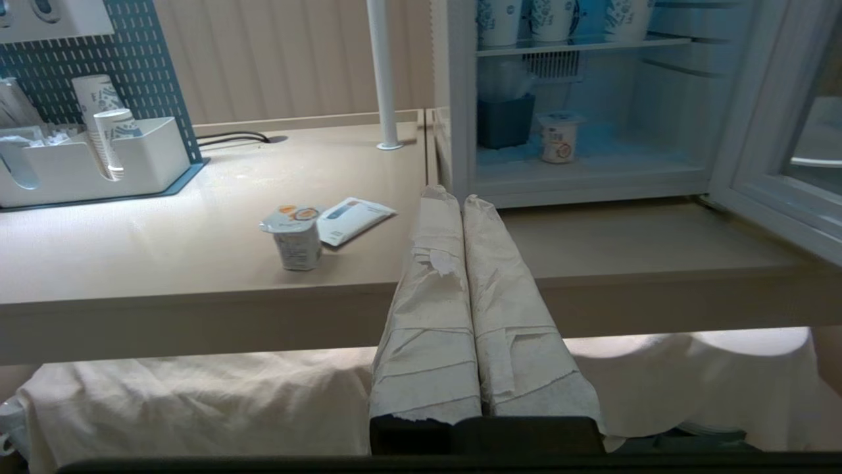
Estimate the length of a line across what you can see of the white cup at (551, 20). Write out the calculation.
Physical size ~ 6.0 cm
Edge pixels: (529, 20), (571, 20)
Apparent size = 571 - 529 = 42 px
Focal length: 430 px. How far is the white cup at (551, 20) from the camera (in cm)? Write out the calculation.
Distance = focal length * physical size / apparent size = 430 * 6.0 / 42 = 61.4 cm
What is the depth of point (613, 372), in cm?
71.0
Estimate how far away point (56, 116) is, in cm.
78.6
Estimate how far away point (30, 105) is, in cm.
76.0
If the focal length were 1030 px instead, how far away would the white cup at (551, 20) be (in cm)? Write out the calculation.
Distance = focal length * physical size / apparent size = 1030 * 6.0 / 42 = 147.1 cm
